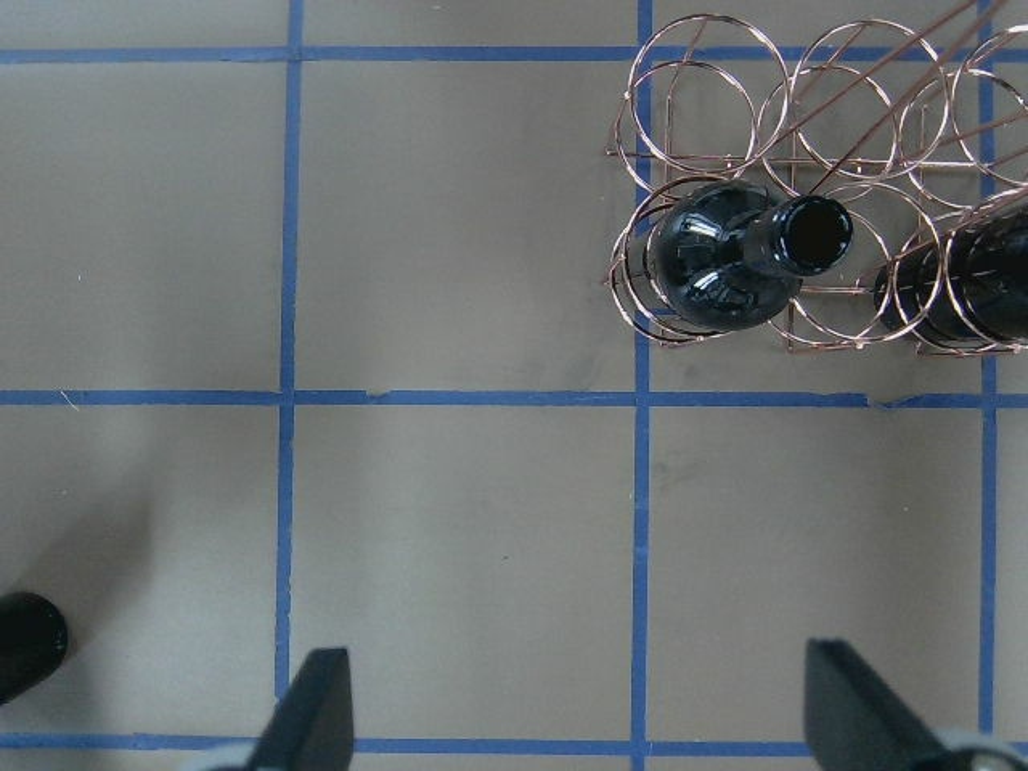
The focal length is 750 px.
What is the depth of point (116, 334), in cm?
51.8
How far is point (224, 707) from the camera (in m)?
0.515
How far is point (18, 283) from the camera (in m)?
0.519
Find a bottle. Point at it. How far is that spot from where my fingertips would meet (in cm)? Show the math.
Where the fingertips would meet: pixel (572, 654), depth ≈ 16.0 cm
Bottle: pixel (733, 249), depth ≈ 32.1 cm
Forward = object depth - fingertip depth = 32.1 - 16.0 = 16.1 cm
Right of the fingertips ≈ 8.1 cm
Down from the fingertips ≈ -11.6 cm
Total distance = √(forward² + right² + down²) = √(16.1² + 8.1² + (-11.6)²) = 21.4 cm
